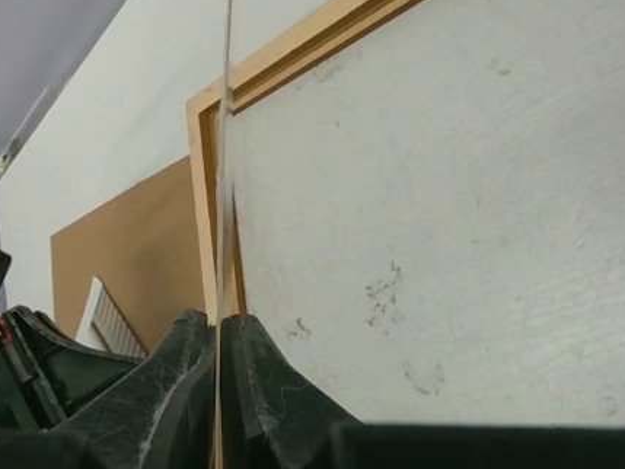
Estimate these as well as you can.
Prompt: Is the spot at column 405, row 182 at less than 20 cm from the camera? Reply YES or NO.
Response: NO

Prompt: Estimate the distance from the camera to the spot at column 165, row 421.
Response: 8.0 cm

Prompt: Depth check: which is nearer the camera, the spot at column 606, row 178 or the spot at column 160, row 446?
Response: the spot at column 160, row 446

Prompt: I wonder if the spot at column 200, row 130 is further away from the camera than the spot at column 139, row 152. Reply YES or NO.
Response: NO

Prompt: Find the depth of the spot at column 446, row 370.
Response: 31.9 cm

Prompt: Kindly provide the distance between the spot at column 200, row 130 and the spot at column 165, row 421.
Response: 38.3 cm

